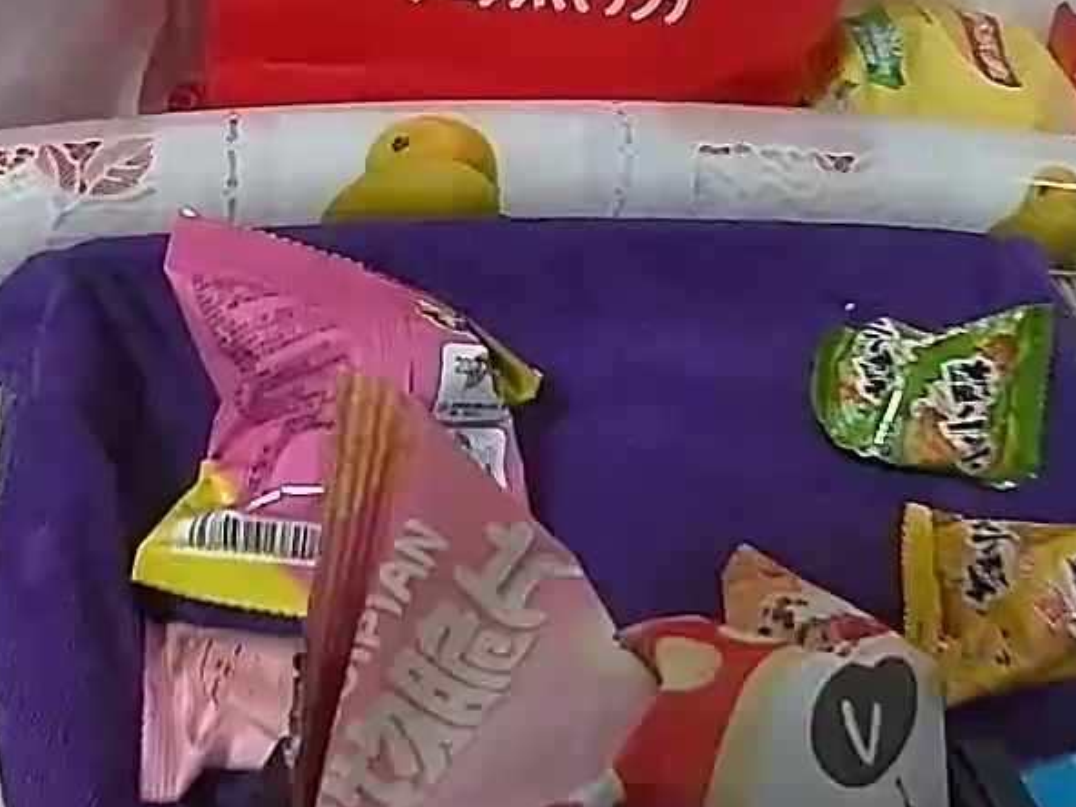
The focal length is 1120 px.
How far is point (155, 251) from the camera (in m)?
0.296
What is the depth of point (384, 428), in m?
0.100
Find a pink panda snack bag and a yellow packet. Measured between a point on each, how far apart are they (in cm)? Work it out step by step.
Pink panda snack bag: at (586, 778), depth: about 9.4 cm
Yellow packet: at (1040, 597), depth: about 29.9 cm
Difference across the image: about 11.8 cm
Depth difference = 29.9 - 9.4 = 20.5 cm
Distance = sqrt(difference across the image^2 + depth difference^2) = sqrt(11.8^2 + 20.5^2) = 23.7 cm
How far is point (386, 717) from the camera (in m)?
0.092
